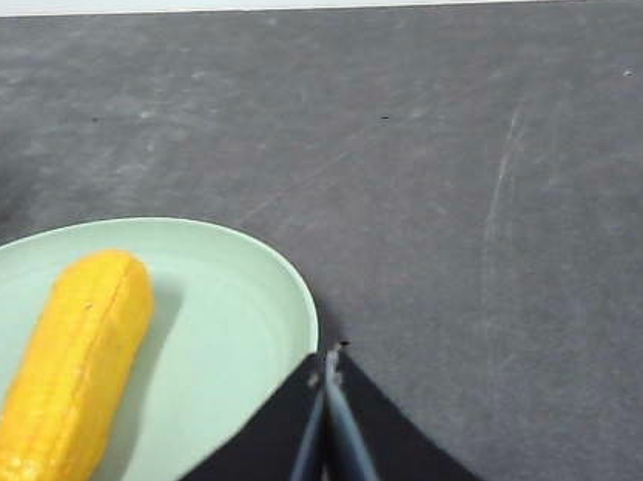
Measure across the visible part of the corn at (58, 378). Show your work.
Physical span ≈ 3.8 cm
Edges: (20, 364), (117, 400)
Apparent span = √((117 − 20)² + (400 − 364)²) = 103 px
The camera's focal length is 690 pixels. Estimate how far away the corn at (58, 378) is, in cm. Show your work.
Depth = focal length × physical span / apparent span = 690 × 3.8 / 103 = 25.5 cm
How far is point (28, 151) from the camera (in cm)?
50.5
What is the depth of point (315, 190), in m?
0.433
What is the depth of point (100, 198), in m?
0.441
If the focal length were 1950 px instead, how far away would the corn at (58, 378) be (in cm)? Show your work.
Depth = focal length × physical span / apparent span = 1950 × 3.8 / 103 = 71.9 cm
